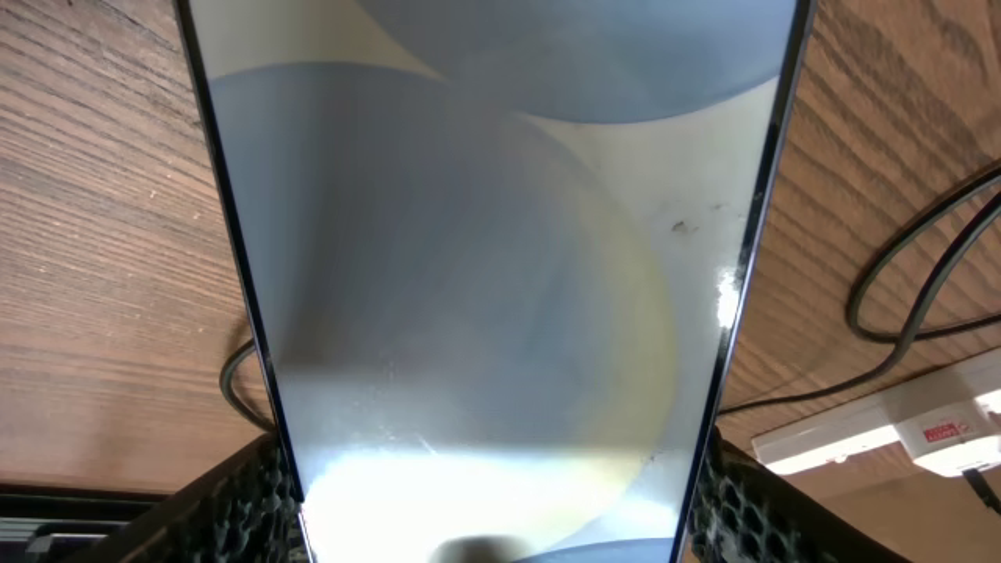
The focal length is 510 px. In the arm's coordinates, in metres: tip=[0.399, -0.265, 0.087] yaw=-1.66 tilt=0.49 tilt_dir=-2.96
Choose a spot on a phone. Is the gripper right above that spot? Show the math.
Phone: at (495, 158)
Spot straight below the gripper: (496, 462)
Gap right in the picture ~ 0.002 m
Gap up in the picture ~ 0.053 m
Picture right, in the arm's axes = (cos(yaw), sin(yaw)) = (cos(-1.66), sin(-1.66)) = (-0.089, -0.996)
Picture up, in the arm's axes = (-sin(yaw), cos(yaw)) = (0.996, -0.089)
Move = gap right * picture right + gap up * picture up = 0.002 * (-0.089, -0.996) + 0.053 * (0.996, -0.089) = (0.053, -0.007) m
Goal = tip + move = (0.399, -0.265) + (0.053, -0.007) = (0.452, -0.272) m
Distance to move = sqrt(0.053**2 + (-0.007)**2) = 0.053 m
Lined up (within 0.02 m)? 0.053 >= 0.02, so no
